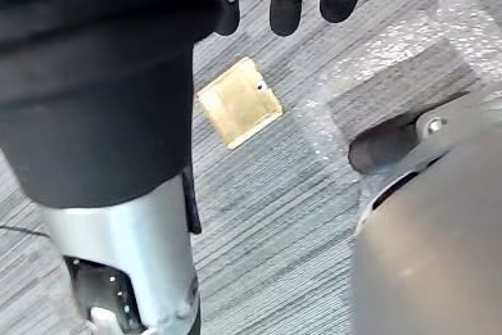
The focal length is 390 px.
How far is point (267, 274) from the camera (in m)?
0.603
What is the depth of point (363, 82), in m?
0.551
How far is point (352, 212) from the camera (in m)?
0.561
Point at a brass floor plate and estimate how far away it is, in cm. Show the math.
Location: (240, 105)
Edges: (220, 74), (258, 131)
Apparent size = √((258 − 220)² + (131 − 74)²) = 69 px
Physical size ≈ 10.9 cm
Distance from the camera = focal length × physical size ÷ apparent size = 390 × 10.9 ÷ 69 = 61.6 cm
